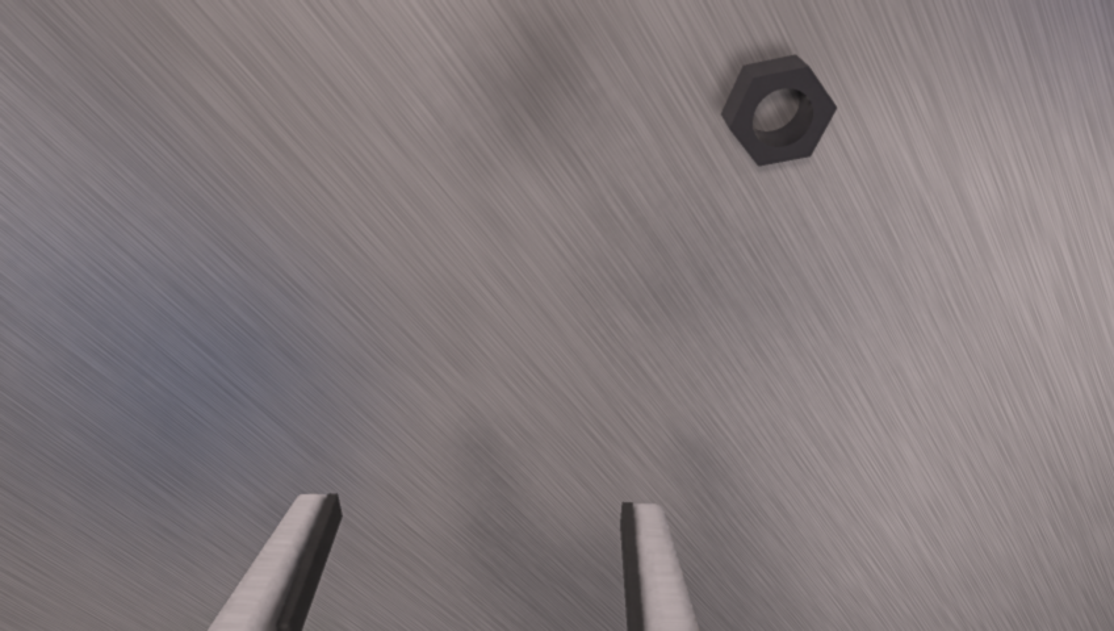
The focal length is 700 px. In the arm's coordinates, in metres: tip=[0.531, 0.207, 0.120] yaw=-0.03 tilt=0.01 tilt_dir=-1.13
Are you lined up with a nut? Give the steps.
Nut: pixel (792, 133)
Spot straight below the gripper: (514, 263)
Gap right in the image ≈ 0.082 m
Gap up in the image ≈ 0.049 m
Image right, in the arm's axes = (cos(yaw), sin(yaw)) = (cos(-0.03), sin(-0.03)) = (1.000, -0.030)
Image up, in the arm's axes = (-sin(yaw), cos(yaw)) = (0.030, 1.000)
Move = gap right × image right + gap up × image up = 0.082 × (1.000, -0.030) + 0.049 × (0.030, 1.000) = (0.083, 0.047) m
New position = tip + move = (0.531, 0.207) + (0.083, 0.047) = (0.614, 0.254) m
Distance to move = √(0.083² + 0.047²) = 0.095 m
Lined up (within 0.02 m)? 0.095 ≥ 0.02, so no
